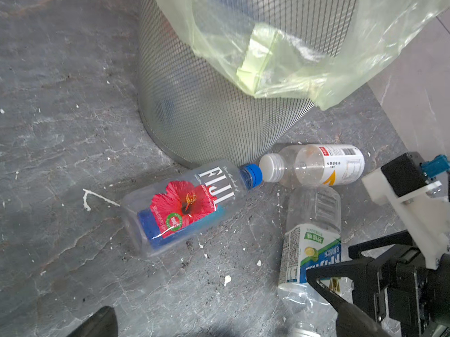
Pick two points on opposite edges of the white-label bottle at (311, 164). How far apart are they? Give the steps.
Actual span ≈ 6.2 cm
Edge pixels: (311, 144), (312, 186)
Apparent span = √((312 − 311)² + (186 − 144)²) = 42 px
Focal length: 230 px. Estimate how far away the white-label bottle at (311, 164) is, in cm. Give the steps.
Distance from the camera = focal length × actual span ÷ apparent span = 230 × 6.2 ÷ 42 = 34.0 cm
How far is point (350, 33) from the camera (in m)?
0.136
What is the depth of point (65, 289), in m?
0.218
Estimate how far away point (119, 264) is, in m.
0.243
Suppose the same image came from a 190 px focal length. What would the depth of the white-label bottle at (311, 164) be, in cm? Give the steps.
Distance from the camera = focal length × actual span ÷ apparent span = 190 × 6.2 ÷ 42 = 28.0 cm
